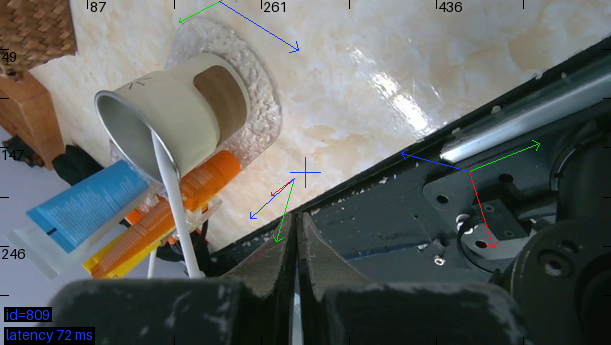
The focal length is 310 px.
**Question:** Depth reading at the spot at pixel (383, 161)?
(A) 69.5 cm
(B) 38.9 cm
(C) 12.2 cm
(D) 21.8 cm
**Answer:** D

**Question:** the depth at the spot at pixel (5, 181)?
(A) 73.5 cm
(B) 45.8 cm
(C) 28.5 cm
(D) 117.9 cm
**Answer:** A

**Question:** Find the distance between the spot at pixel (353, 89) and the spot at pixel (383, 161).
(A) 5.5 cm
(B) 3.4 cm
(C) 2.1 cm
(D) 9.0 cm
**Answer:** A

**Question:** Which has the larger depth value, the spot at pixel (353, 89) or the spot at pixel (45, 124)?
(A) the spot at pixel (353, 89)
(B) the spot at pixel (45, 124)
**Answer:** B

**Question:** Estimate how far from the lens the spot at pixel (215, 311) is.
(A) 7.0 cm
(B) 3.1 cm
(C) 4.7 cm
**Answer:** B

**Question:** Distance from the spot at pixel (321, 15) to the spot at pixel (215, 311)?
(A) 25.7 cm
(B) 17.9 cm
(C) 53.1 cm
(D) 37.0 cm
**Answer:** B

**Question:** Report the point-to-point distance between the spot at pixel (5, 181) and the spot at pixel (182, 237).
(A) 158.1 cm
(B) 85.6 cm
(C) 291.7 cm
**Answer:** B

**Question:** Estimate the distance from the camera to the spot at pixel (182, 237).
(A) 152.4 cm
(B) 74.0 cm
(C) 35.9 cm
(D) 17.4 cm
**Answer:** D

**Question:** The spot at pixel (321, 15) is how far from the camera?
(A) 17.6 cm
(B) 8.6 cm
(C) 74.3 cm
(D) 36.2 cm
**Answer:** A

